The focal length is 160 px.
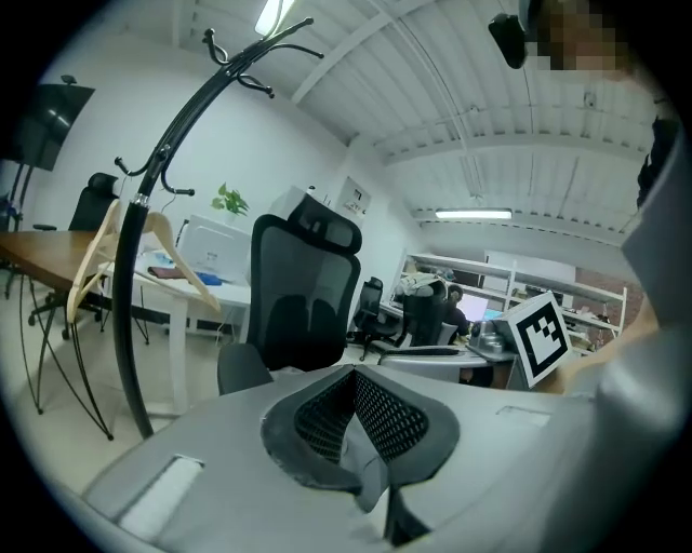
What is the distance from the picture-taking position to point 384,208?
7.333ft

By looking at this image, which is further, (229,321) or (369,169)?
(369,169)

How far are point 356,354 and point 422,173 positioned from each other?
277.8cm

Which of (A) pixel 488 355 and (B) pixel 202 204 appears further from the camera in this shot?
(B) pixel 202 204

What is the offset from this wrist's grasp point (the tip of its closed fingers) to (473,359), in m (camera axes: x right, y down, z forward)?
(0.115, 0.026, 0.017)

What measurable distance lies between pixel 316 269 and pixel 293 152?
162.6 cm

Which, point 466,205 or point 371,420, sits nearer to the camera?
point 371,420

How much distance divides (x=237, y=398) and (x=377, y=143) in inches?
102.74

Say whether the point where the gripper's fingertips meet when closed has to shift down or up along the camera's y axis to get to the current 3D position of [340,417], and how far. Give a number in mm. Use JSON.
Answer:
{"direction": "down", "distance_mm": 34}

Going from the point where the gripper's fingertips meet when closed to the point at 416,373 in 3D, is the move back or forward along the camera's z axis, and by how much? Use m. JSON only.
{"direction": "forward", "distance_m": 0.030}

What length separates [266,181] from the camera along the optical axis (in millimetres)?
1376

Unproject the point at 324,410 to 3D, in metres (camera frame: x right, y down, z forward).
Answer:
(-0.012, 0.071, 0.073)

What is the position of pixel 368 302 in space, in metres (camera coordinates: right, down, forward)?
(0.299, 0.362, 2.374)

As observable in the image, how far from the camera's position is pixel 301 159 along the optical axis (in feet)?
4.997

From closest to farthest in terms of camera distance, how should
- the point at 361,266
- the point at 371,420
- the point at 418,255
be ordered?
the point at 371,420
the point at 361,266
the point at 418,255

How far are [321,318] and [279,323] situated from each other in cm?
18.2

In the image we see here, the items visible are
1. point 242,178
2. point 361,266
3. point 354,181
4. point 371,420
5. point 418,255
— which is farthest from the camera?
point 418,255

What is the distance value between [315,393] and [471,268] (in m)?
3.055

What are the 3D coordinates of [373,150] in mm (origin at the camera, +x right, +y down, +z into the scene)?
(353, -1765, 1892)

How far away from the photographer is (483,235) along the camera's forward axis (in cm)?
254.8

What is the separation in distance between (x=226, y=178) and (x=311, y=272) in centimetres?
141.3

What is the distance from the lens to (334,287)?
2.296 feet

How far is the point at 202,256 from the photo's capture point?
553mm

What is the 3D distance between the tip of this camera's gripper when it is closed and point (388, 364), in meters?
0.071

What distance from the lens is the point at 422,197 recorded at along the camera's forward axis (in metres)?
2.651

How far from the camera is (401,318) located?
229.9cm

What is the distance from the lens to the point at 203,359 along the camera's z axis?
37.85 inches
